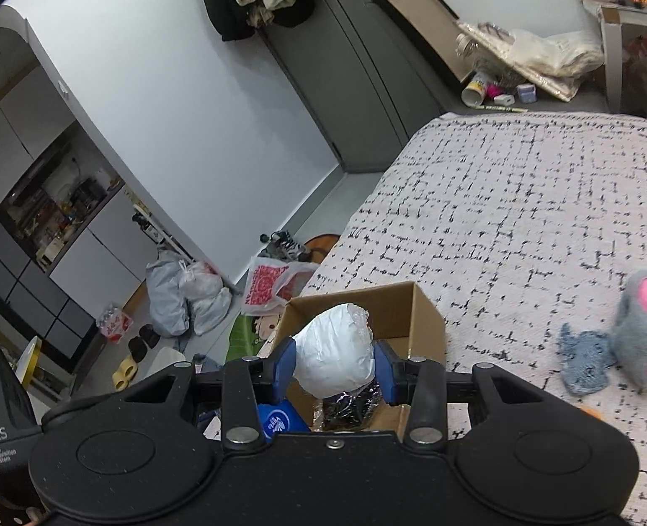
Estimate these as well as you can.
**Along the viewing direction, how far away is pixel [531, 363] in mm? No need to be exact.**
241 mm

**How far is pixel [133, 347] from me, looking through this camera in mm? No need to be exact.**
1580 mm

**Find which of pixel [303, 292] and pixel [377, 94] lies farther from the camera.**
Pixel [377, 94]

